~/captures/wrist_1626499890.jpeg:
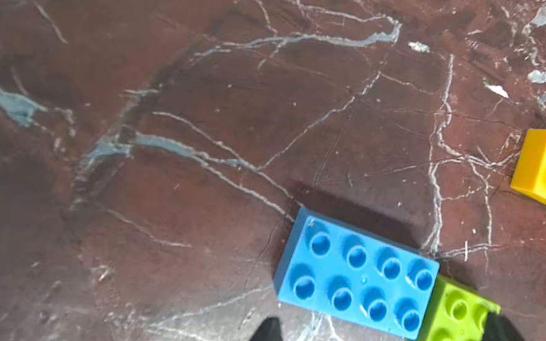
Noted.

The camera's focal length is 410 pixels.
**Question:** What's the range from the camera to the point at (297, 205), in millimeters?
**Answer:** Close to 189 mm.

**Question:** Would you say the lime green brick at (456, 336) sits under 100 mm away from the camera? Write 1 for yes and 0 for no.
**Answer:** 0

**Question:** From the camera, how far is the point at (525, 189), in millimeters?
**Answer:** Roughly 188 mm from the viewpoint.

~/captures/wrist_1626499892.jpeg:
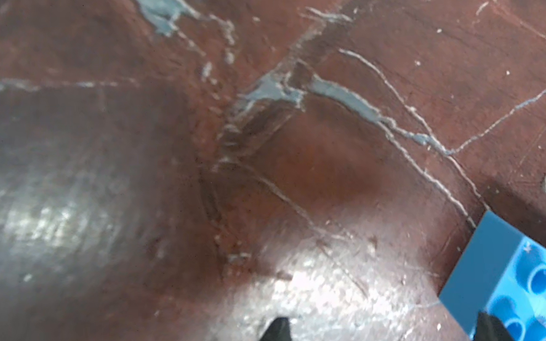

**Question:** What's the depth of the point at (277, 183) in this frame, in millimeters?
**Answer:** Roughly 114 mm from the viewpoint.

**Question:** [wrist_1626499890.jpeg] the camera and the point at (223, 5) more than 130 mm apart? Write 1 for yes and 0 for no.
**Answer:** 1

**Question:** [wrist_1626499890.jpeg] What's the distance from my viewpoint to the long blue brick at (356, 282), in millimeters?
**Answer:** Roughly 175 mm from the viewpoint.

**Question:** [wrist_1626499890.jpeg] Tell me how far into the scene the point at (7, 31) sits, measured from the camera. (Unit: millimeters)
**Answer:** Its depth is about 173 mm.

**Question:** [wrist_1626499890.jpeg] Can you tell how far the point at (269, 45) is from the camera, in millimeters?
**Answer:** I'd estimate 181 mm.

